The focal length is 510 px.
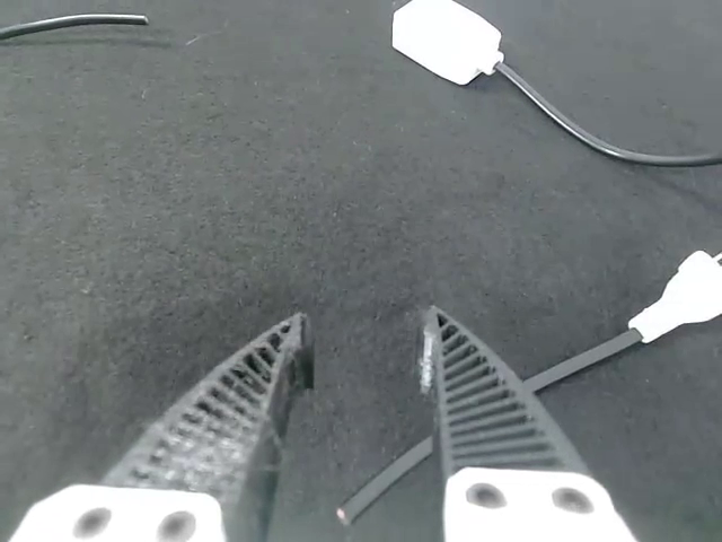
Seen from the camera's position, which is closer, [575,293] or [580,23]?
[575,293]

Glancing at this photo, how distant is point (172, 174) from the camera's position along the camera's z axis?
0.226m

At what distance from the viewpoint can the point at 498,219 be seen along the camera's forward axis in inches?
8.01

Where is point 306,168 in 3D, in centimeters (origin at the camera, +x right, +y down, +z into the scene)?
(-2.1, -4.1, 22.2)

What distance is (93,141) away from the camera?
0.783 ft

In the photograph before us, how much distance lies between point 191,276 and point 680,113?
0.219m

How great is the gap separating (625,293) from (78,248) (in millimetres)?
211

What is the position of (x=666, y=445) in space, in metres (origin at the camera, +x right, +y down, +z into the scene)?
(0.096, 0.056, 0.158)

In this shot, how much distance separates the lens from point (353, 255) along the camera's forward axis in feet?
0.653

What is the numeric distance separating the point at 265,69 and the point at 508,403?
213 millimetres

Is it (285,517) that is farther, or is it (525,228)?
(525,228)

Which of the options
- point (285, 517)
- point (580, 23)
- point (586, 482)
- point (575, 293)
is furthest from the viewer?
point (580, 23)

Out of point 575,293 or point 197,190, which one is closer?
point 575,293

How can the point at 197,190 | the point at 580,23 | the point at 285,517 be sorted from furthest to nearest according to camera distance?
the point at 580,23 > the point at 197,190 > the point at 285,517

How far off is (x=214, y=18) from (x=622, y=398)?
26.4 centimetres

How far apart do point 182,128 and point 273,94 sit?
46mm

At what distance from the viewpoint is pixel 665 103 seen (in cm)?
22.8

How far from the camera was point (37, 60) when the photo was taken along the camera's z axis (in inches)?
10.69

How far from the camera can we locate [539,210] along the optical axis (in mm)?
204

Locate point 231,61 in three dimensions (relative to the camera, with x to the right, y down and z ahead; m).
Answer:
(-0.062, -0.102, 0.261)

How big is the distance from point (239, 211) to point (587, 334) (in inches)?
5.54

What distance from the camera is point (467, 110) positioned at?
234 millimetres

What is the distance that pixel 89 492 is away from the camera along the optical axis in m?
0.077
